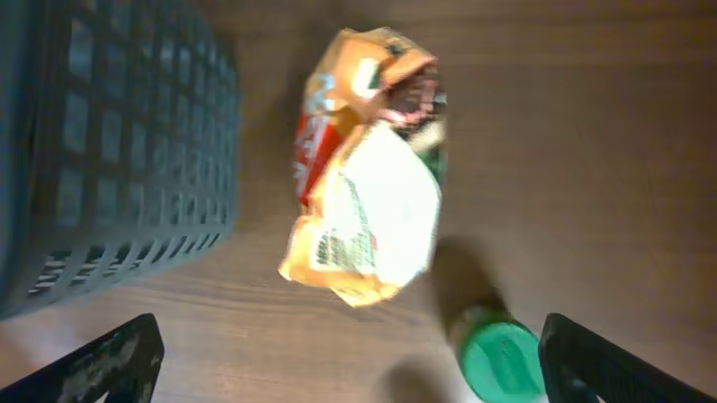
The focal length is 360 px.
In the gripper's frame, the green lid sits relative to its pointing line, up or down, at 15.4 centimetres down.
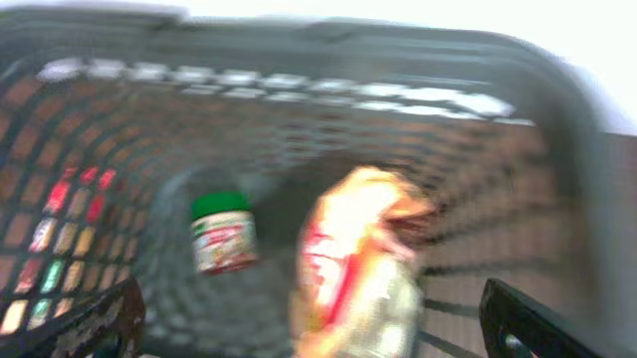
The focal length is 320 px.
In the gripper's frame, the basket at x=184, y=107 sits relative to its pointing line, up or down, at 0.7 centimetres up.
